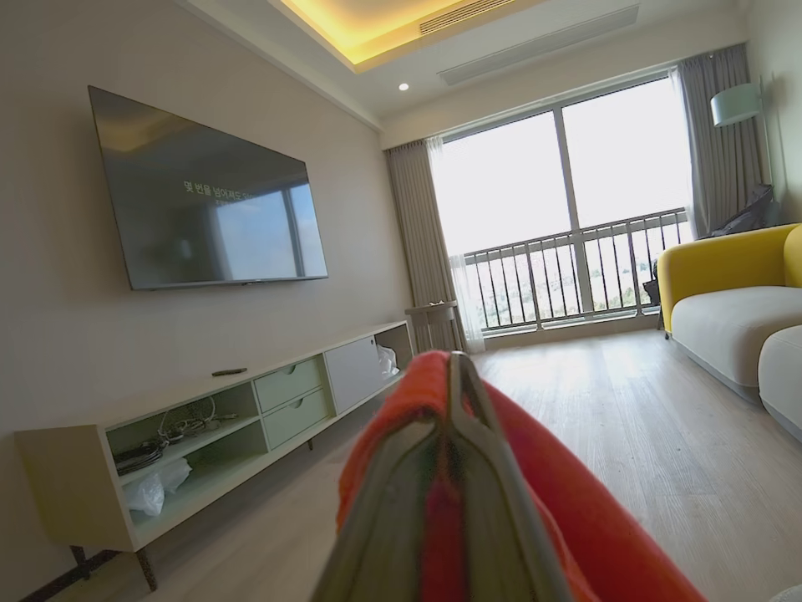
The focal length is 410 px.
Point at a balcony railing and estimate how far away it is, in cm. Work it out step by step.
Pixel: (562, 277)
Opposite edges: (571, 232), (589, 317)
Size in pixels = √((589 − 571)² + (317 − 232)²) = 87 px
Actual size ≈ 76.5 cm
Depth = focal length × actual size / size in pixels = 410 × 76.5 / 87 = 360.5 cm
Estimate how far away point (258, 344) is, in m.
2.077
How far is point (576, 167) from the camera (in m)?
3.533
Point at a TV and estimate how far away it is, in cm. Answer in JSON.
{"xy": [210, 193], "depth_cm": 187.4}
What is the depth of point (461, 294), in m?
3.718
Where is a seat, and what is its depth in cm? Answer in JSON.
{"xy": [726, 320], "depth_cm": 164.2}
